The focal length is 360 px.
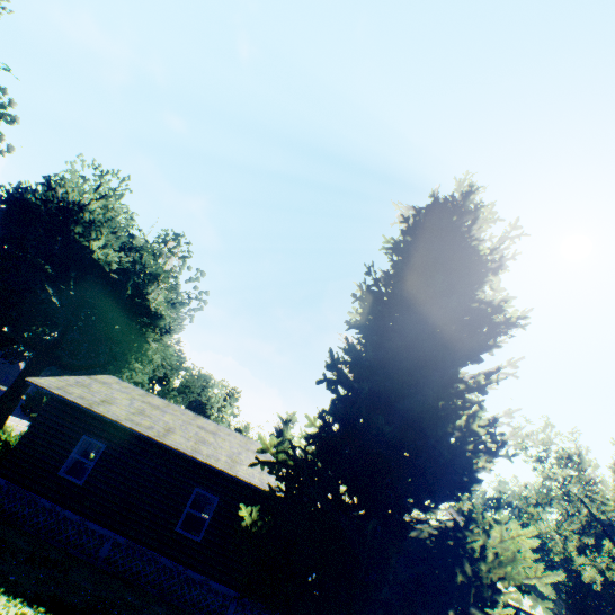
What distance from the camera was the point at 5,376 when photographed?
6716cm

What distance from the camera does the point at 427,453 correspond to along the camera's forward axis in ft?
35.4

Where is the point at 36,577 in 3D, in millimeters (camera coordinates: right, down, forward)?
(-7514, 7490, 9340)

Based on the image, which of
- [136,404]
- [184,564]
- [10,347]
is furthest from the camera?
[10,347]

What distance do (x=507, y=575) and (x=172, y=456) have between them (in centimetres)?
1157

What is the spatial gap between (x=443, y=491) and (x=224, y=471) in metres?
7.50

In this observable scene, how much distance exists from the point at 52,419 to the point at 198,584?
28.0 feet

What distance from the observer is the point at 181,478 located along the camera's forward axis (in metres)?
13.8

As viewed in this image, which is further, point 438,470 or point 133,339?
point 133,339

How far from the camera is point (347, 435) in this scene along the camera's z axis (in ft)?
36.7

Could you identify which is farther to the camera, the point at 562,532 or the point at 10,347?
the point at 10,347

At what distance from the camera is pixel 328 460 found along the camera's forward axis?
11.1m

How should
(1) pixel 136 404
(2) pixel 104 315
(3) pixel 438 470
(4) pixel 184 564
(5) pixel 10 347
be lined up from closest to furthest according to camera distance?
(3) pixel 438 470
(4) pixel 184 564
(1) pixel 136 404
(2) pixel 104 315
(5) pixel 10 347

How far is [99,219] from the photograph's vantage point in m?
25.2

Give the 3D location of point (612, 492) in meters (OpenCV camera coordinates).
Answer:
(23.04, 14.12, 28.42)

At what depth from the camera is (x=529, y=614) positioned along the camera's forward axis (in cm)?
1287

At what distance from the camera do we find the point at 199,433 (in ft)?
53.9

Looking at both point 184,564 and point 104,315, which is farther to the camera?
point 104,315

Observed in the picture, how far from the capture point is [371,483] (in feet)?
36.6

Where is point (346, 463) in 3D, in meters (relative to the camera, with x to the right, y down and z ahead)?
(1.17, 4.80, 11.00)

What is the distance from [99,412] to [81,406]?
80cm

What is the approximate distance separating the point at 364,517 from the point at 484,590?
394 centimetres

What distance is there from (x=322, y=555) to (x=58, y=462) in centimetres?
1123
